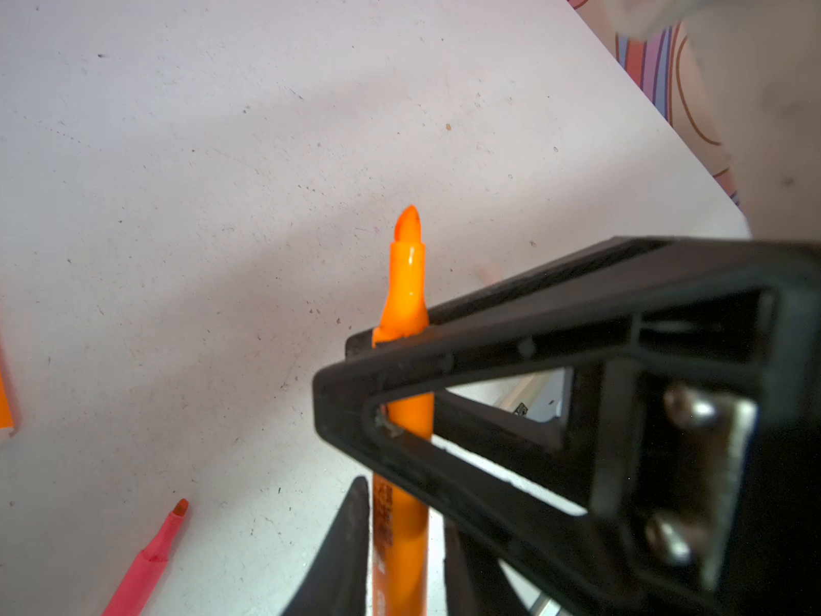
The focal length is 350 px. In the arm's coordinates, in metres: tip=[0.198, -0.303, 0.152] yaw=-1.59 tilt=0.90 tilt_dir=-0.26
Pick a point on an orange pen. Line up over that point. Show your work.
Orange pen: at (399, 509)
Spot straight below the gripper: (401, 501)
Gap right in the image ≈ -0.003 m
Gap up in the image ≈ -0.001 m
Image right, in the arm's axes = (cos(yaw), sin(yaw)) = (cos(-1.59), sin(-1.59)) = (-0.019, -1.000)
Image up, in the arm's axes = (-sin(yaw), cos(yaw)) = (1.000, -0.019)
Move = gap right × image right + gap up × image up = -0.003 × (-0.019, -1.000) + (-0.001) × (1.000, -0.019) = (-0.001, 0.003) m
Target = tip + move = (0.198, -0.303) + (-0.001, 0.003) = (0.197, -0.300) m
Length of the move = √((-0.001)² + 0.003²) = 0.003 m
Lined up before the move (within 0.02 m)? 0.003 < 0.02, so yes
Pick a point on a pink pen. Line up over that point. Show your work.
Pink pen: at (139, 582)
Spot straight below the gripper: (401, 501)
Gap right in the image ≈ -0.094 m
Gap up in the image ≈ -0.043 m
Image right, in the arm's axes = (cos(yaw), sin(yaw)) = (cos(-1.59), sin(-1.59)) = (-0.019, -1.000)
Image up, in the arm's axes = (-sin(yaw), cos(yaw)) = (1.000, -0.019)
Move = gap right × image right + gap up × image up = -0.094 × (-0.019, -1.000) + (-0.043) × (1.000, -0.019) = (-0.041, 0.095) m
Target = tip + move = (0.198, -0.303) + (-0.041, 0.095) = (0.157, -0.208) m
Length of the move = √((-0.041)² + 0.095²) = 0.103 m
Lined up before the move (within 0.02 m)? 0.103 ≥ 0.02, so no
